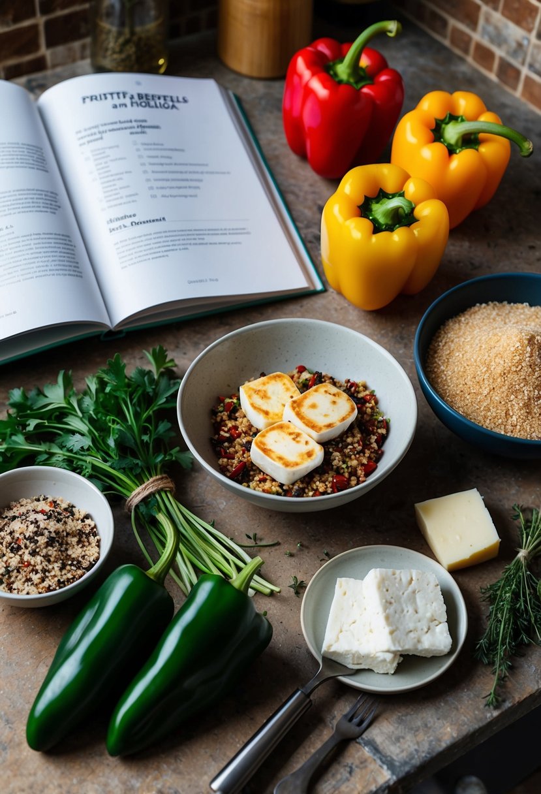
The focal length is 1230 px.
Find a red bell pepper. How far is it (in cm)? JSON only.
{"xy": [341, 102], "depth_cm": 97.9}
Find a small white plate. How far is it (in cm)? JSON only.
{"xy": [359, 569], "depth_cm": 78.3}
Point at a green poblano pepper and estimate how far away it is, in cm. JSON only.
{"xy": [104, 647], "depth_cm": 71.0}
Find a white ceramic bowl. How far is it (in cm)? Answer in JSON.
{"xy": [284, 358], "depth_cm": 88.7}
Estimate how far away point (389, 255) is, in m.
0.890
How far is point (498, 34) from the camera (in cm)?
113.8
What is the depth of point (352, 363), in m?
0.878
